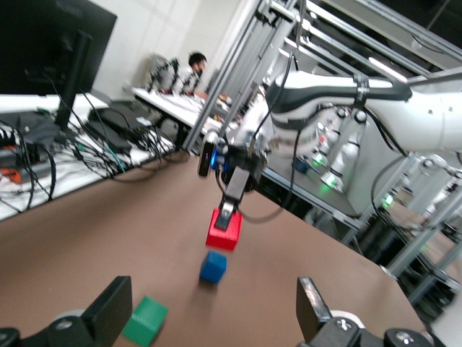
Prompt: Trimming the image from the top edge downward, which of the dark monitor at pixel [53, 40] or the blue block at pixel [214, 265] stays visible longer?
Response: The blue block.

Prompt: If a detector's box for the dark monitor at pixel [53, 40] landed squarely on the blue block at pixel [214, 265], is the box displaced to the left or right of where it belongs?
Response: Right.

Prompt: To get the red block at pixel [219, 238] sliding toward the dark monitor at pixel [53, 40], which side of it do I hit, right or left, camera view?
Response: Right.

